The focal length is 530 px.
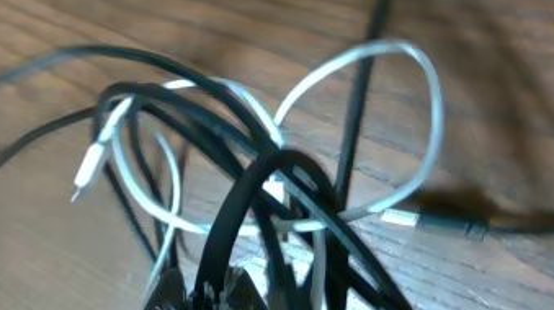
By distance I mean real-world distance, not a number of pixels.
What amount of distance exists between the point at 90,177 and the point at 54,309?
9.2 cm

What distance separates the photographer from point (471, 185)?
209 millimetres

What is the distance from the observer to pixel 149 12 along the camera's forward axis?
25.4 centimetres

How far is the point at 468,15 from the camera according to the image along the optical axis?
0.665 ft

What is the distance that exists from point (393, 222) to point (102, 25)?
17.2 centimetres

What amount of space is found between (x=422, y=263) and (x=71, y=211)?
18.5 cm

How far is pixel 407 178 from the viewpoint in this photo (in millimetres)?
218

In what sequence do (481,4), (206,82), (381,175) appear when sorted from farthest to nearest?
1. (206,82)
2. (381,175)
3. (481,4)

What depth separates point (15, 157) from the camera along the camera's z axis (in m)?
0.30

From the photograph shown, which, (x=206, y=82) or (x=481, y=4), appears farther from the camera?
(x=206, y=82)

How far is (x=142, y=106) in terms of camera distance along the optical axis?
0.26m

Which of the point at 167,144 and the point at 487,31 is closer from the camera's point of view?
the point at 487,31

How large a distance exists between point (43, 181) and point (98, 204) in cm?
4.4

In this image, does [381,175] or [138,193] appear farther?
[138,193]

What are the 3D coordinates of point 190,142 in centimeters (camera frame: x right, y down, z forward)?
(-4.1, -0.6, 24.8)

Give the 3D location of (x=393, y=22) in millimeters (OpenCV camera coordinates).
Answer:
(44, -52, 212)

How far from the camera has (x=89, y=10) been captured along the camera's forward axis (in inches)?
10.56

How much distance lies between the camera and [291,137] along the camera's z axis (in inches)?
9.20

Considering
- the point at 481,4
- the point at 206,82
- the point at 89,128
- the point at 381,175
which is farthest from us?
the point at 89,128

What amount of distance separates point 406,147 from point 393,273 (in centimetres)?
5.1

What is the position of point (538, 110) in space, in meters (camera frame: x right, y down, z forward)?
(0.090, -0.016, 0.199)

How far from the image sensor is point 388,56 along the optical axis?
0.21 meters

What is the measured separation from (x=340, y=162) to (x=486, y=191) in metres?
0.05
